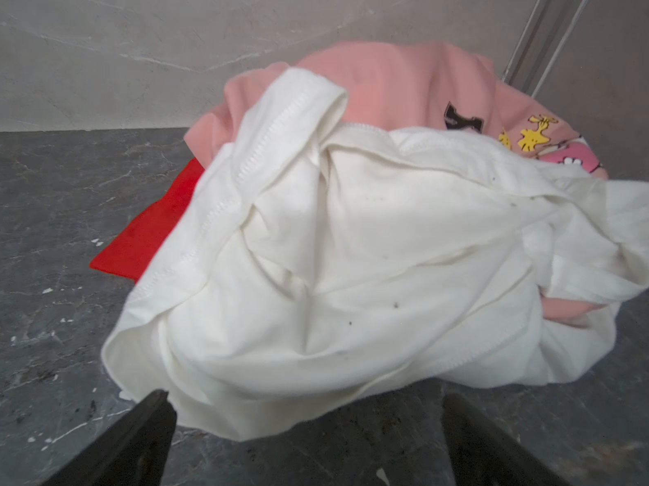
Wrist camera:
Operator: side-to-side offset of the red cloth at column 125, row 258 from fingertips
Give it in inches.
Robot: That's 5.2 inches to the left.
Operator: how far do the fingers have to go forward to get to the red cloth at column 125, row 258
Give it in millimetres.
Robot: Roughly 119 millimetres.
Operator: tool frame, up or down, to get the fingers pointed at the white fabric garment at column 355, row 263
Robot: For pointing at the white fabric garment at column 355, row 263, the required vertical shift in the gripper's own frame is up.
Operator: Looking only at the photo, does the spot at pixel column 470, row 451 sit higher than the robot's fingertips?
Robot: No.
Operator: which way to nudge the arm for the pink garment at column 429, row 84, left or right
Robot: Right, judging by the image.
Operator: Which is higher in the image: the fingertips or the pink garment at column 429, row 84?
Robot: The pink garment at column 429, row 84 is higher in the image.
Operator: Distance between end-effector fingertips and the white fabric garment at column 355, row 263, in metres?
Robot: The fingertips are 0.056 metres from the white fabric garment at column 355, row 263.
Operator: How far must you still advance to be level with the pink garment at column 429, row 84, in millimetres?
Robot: It's 180 millimetres.
